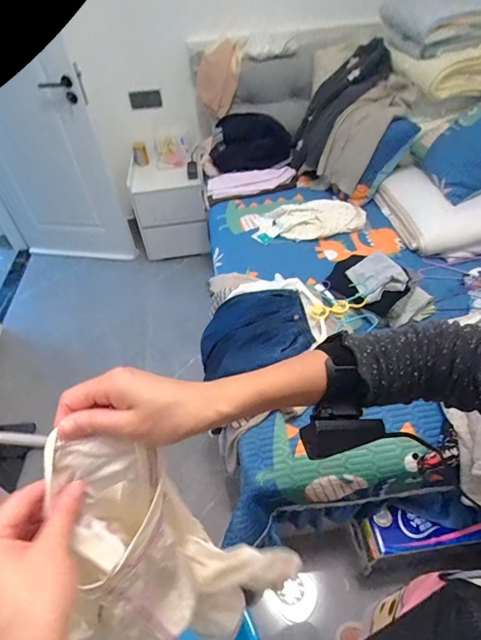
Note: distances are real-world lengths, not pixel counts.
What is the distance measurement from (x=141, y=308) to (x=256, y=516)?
4.054 ft

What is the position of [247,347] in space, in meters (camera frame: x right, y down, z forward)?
(0.021, 0.079, 1.124)

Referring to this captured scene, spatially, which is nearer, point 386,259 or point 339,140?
point 386,259

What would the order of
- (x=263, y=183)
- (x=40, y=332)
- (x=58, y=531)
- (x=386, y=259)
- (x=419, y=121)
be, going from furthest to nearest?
(x=40, y=332) > (x=263, y=183) > (x=419, y=121) > (x=386, y=259) > (x=58, y=531)

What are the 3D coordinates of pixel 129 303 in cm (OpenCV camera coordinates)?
(-56.0, -8.6, 193.8)

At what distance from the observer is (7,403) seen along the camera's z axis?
5.486ft

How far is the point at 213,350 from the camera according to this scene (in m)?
1.20

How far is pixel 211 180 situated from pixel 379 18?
0.87 meters

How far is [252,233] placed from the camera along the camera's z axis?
1509 millimetres

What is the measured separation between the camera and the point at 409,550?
0.98m

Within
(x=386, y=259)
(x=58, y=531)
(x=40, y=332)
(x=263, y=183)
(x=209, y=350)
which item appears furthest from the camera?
(x=40, y=332)

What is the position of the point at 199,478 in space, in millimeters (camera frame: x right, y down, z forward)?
(-149, 581, 1402)

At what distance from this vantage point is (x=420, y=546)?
98.2 cm

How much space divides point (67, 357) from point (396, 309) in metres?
1.57

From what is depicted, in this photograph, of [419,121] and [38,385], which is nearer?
[419,121]

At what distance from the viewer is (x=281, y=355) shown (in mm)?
1044

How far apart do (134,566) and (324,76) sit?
181.9 cm

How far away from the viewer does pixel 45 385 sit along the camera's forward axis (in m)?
1.80

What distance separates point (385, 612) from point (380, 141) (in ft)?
4.78

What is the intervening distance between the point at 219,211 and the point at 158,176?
643mm

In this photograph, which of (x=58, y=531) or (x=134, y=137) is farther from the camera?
(x=134, y=137)

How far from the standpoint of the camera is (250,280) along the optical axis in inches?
50.76

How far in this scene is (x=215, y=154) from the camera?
5.845 ft
